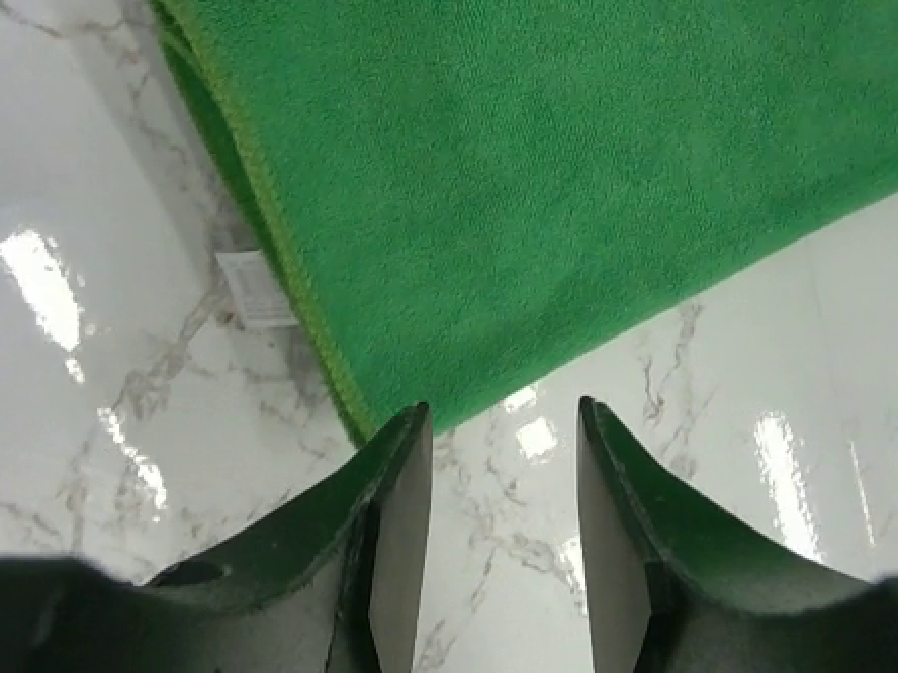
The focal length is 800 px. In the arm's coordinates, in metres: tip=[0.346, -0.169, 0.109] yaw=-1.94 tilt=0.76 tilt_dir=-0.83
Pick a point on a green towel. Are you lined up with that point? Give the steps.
Green towel: pixel (518, 87)
Going straight down, the gripper lands at: (389, 330)
Offset right in the picture ≈ 0.044 m
Offset up in the picture ≈ 0.067 m
Picture right, in the arm's axes = (cos(yaw), sin(yaw)) = (cos(-1.94), sin(-1.94)) = (-0.361, -0.933)
Picture up, in the arm's axes = (-sin(yaw), cos(yaw)) = (0.933, -0.361)
Move = offset right × picture right + offset up × picture up = 0.044 × (-0.361, -0.933) + 0.067 × (0.933, -0.361) = (0.047, -0.065) m
Goal = tip + move = (0.346, -0.169) + (0.047, -0.065) = (0.393, -0.234) m
Distance to move = √(0.047² + (-0.065)²) = 0.080 m
Lined up (within 0.02 m)? 0.080 ≥ 0.02, so no
